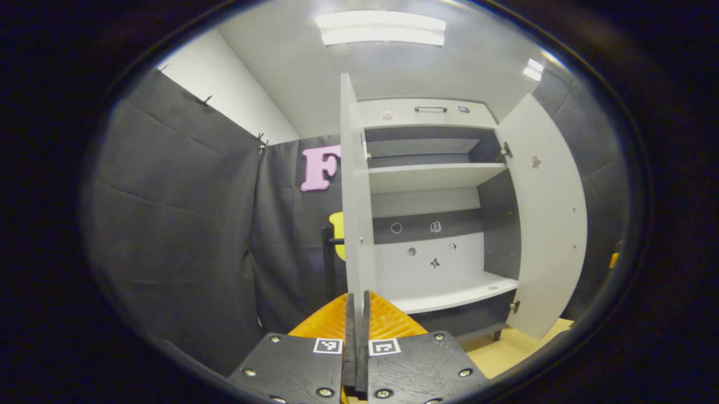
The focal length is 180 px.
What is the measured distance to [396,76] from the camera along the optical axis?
1422 millimetres

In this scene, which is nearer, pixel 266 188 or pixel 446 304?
pixel 446 304

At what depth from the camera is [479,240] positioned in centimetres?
63.5

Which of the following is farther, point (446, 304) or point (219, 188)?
point (219, 188)

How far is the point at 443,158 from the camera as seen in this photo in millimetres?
696

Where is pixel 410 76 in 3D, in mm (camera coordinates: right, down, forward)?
(552, -1562, 1391)

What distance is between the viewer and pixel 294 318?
2.469 ft

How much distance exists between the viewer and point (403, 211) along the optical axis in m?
0.670

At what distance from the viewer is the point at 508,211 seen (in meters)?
0.465

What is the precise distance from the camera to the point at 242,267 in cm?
78.6

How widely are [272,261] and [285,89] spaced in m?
2.172

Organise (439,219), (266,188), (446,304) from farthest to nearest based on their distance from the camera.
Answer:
(266,188), (439,219), (446,304)

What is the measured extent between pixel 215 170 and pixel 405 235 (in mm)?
1155

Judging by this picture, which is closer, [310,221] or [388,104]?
[388,104]

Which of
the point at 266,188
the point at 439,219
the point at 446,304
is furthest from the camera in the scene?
the point at 266,188

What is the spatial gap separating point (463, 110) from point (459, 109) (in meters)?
0.017

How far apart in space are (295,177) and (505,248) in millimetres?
1036

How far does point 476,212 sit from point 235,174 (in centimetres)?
132.1

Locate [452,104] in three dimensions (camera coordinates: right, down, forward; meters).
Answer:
(0.340, -0.412, 0.491)

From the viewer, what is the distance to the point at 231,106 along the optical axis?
1180 millimetres

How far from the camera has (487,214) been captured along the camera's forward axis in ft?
1.977

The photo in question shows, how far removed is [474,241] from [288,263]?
0.872 meters

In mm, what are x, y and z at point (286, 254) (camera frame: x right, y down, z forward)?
(-358, 282, 813)
